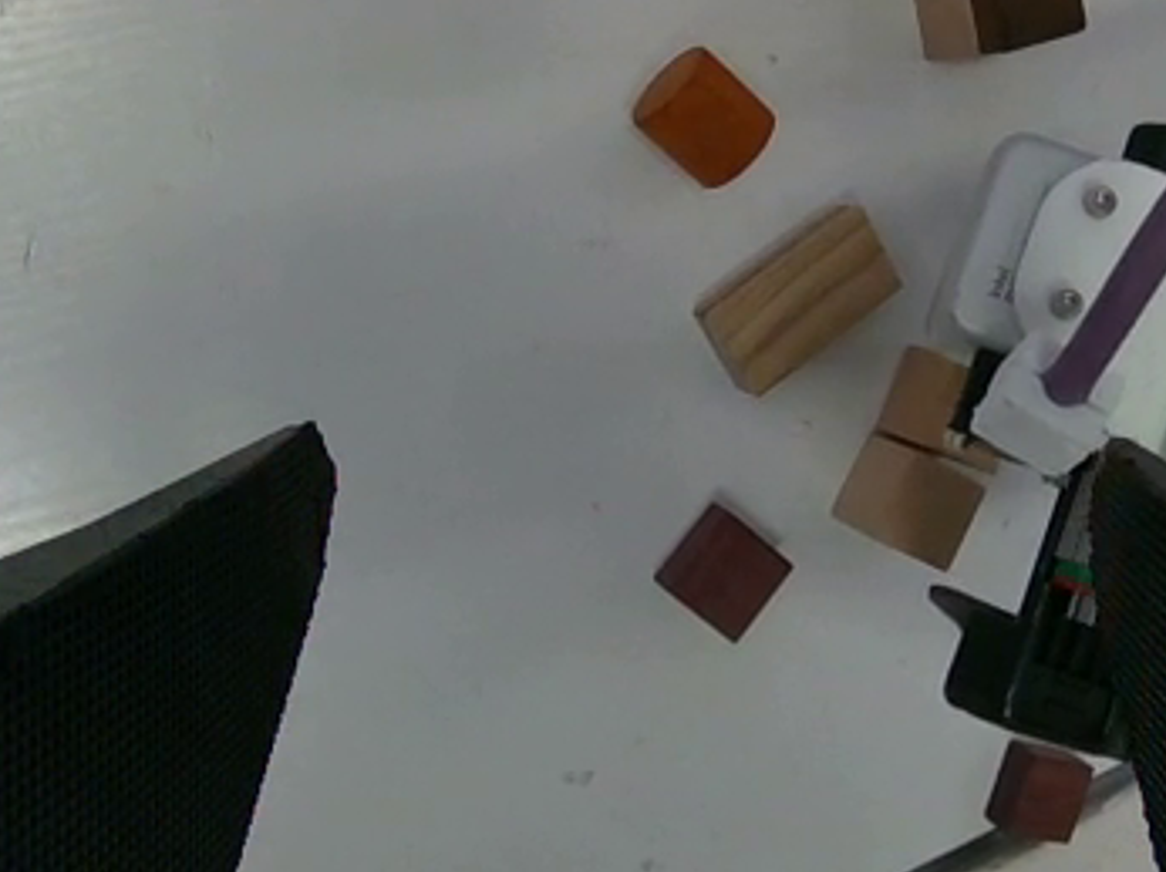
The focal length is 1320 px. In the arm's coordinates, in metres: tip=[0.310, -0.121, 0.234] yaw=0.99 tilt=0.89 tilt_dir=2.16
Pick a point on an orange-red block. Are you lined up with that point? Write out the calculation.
Orange-red block: pixel (702, 116)
Where the gripper would land if it went straight down: (375, 292)
Offset right in the image ≈ 0.084 m
Offset up in the image ≈ 0.048 m
Image right, in the arm's axes = (cos(yaw), sin(yaw)) = (cos(0.99), sin(0.99)) = (0.549, 0.836)
Image up, in the arm's axes = (-sin(yaw), cos(yaw)) = (-0.836, 0.549)
Move = offset right × image right + offset up × image up = 0.084 × (0.549, 0.836) + 0.048 × (-0.836, 0.549) = (0.006, 0.097) m
Target = tip + move = (0.310, -0.121) + (0.006, 0.097) = (0.316, -0.024) m
Length of the move = √(0.006² + 0.097²) = 0.097 m
Lined up (within 0.02 m)? 0.097 ≥ 0.02, so no
